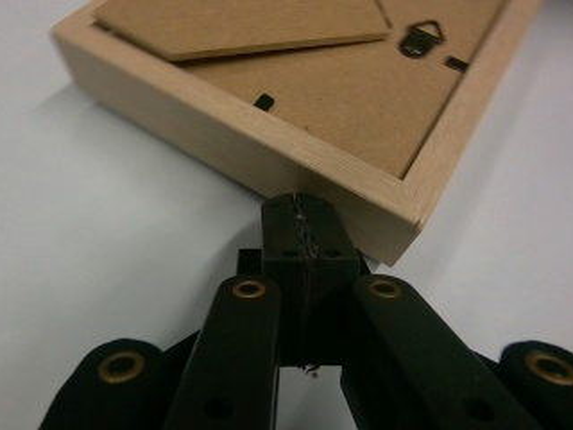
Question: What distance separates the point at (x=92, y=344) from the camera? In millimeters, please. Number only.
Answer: 98

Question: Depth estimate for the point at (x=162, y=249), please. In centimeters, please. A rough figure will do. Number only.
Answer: 11

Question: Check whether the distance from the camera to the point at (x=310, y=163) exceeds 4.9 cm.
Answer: yes

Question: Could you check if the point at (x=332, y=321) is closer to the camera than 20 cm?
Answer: yes

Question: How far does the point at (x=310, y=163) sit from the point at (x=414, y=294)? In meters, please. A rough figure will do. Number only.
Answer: 0.03

